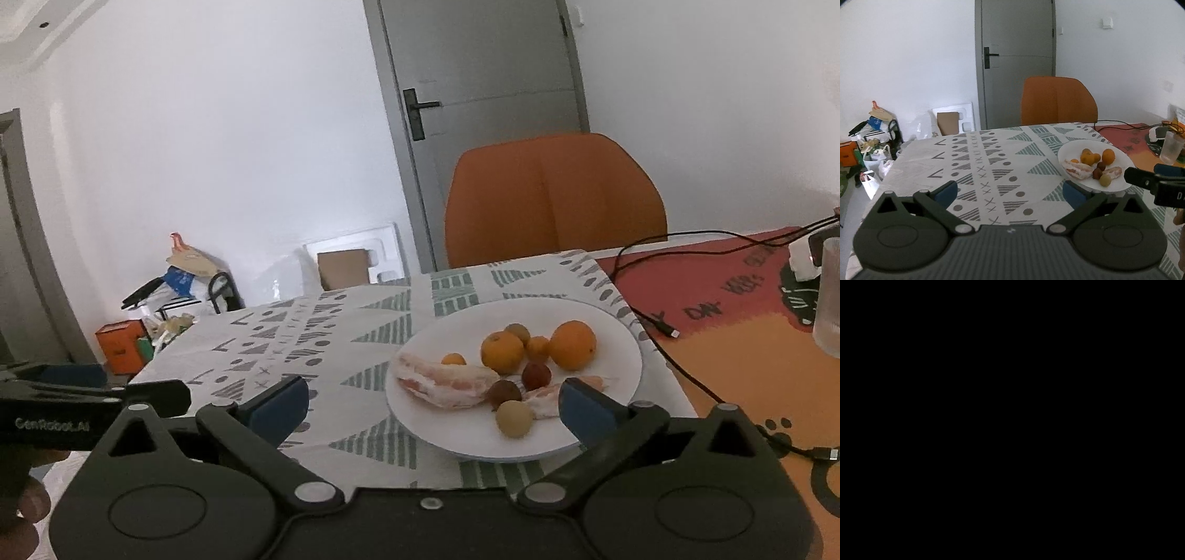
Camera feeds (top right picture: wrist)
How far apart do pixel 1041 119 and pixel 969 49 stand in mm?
1155

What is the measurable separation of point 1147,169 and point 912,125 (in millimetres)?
1824

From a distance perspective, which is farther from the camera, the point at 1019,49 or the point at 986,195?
the point at 1019,49

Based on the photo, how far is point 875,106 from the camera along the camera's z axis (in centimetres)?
129.2

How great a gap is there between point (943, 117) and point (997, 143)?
1327 millimetres

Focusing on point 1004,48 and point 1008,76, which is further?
point 1008,76

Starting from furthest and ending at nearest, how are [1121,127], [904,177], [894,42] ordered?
[894,42]
[1121,127]
[904,177]

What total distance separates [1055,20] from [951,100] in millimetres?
1468

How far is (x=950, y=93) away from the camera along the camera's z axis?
1535 mm

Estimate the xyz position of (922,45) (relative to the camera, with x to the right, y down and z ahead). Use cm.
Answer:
(-89.2, -99.6, 120.9)

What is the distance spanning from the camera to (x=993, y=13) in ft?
3.983

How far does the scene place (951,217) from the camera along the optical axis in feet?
0.217

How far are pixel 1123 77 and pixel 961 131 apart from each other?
161.1 cm

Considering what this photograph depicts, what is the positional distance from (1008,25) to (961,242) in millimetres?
1779

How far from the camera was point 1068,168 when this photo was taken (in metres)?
0.314

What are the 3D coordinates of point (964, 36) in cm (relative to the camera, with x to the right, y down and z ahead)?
(-46.9, -106.9, 128.0)

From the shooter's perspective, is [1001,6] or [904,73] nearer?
[1001,6]

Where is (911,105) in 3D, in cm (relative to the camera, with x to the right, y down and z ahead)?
(-108.5, -42.2, 146.9)

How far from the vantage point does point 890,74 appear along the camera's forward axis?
48.48 inches

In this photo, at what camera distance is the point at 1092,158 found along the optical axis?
35.0 centimetres

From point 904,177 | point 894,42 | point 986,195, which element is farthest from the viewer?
point 894,42

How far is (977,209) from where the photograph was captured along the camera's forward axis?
0.893 ft

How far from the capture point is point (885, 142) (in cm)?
132.6
